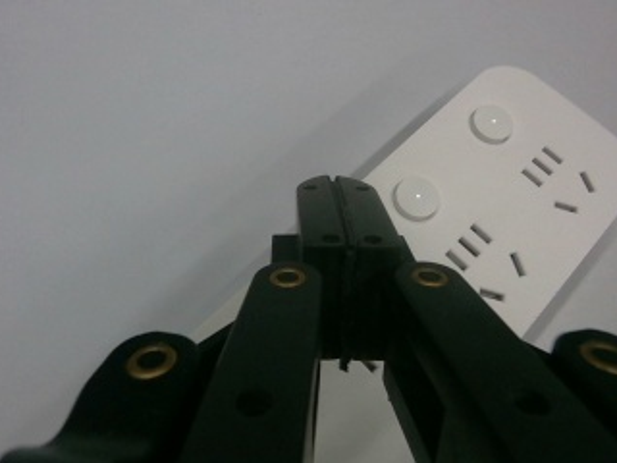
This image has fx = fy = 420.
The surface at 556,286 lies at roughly 13.0 cm from the camera.
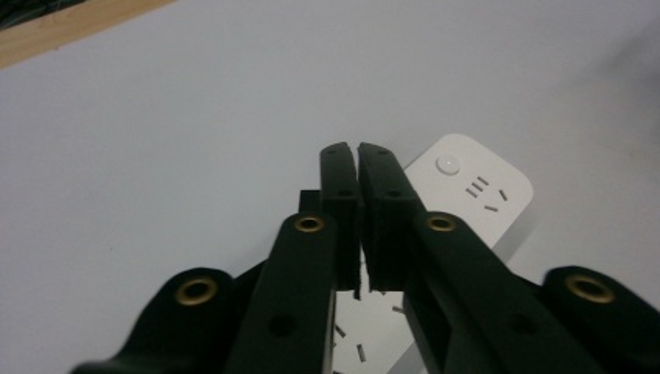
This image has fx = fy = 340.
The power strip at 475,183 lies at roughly 21.1 cm from the camera.
